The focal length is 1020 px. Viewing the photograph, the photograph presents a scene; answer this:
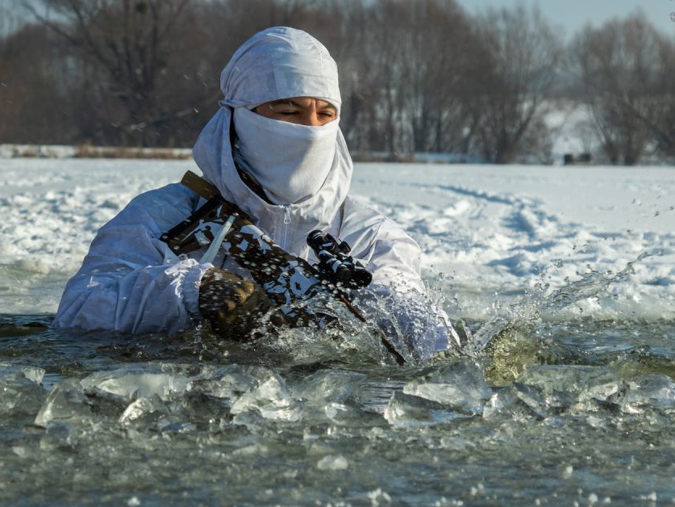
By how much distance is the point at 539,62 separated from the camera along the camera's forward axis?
41.6 m

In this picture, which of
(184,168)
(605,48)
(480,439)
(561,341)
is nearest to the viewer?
(480,439)

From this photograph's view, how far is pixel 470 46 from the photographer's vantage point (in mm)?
42147

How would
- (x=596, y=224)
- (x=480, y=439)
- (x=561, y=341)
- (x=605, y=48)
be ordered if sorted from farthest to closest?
(x=605, y=48) → (x=596, y=224) → (x=561, y=341) → (x=480, y=439)

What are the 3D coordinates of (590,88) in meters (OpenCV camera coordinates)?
(8.82, -5.75, 36.01)

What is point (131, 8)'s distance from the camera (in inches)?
1521

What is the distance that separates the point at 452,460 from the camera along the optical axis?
2.10 metres

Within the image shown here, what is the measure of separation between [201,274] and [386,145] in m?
38.0

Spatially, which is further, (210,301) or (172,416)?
(210,301)

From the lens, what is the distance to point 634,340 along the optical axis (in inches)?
152

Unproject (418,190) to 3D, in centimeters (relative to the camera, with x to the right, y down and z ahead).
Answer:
(96, -74, 1221)

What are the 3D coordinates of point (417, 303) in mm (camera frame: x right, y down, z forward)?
(248, 155, 3197)

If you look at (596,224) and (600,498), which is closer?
(600,498)

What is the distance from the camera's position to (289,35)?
3.37 metres

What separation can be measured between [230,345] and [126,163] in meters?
14.7

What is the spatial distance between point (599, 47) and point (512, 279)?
26638 millimetres

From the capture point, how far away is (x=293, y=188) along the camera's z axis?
130 inches

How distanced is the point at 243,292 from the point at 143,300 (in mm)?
333

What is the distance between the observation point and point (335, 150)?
3.39 m

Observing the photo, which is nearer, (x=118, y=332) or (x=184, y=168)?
(x=118, y=332)

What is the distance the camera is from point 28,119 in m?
39.5

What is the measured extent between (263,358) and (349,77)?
105 ft

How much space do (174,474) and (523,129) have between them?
137 feet
